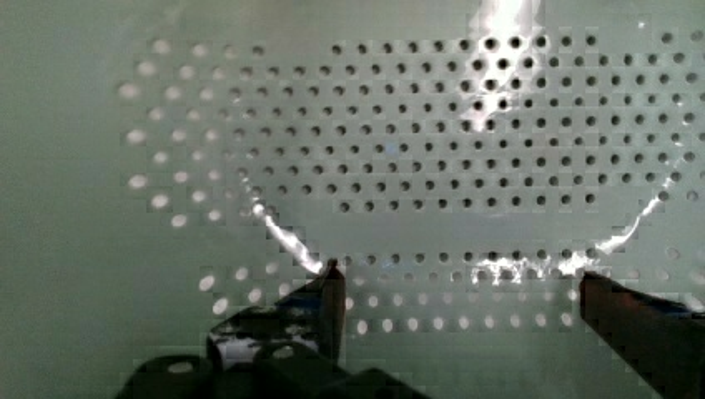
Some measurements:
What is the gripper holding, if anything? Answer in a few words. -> Nothing; its jaws are open.
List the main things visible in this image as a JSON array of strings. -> ["pale green surface with rows of holes", "black gripper jaws"]
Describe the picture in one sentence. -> A close-up view of a shiny, pale grey-green surface dotted with rows of small holes, with dark gripper parts showing along the bottom edge.
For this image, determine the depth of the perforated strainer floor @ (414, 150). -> Around 18.0cm.
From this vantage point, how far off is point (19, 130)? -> About 18.1cm from the camera.
